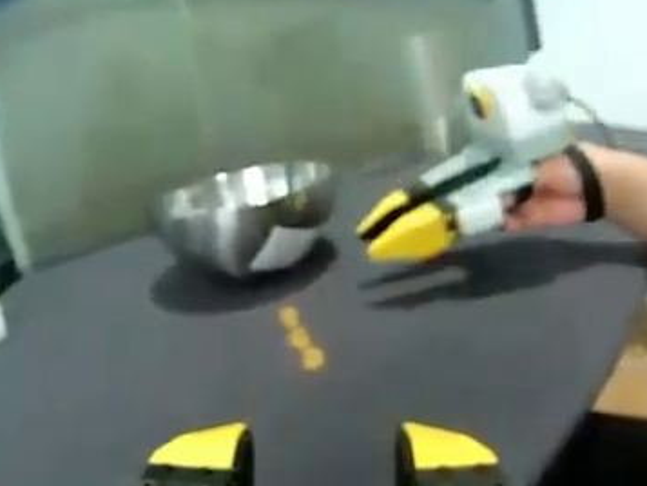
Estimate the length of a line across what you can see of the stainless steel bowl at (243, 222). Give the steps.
Physical size: about 15.6 cm
Edge pixels: (164, 239), (331, 203)
Apparent size = sqrt((331 - 164)^2 + (239 - 203)^2) = 171 px
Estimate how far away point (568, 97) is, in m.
0.23
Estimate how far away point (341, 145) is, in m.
0.93
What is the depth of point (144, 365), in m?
0.26
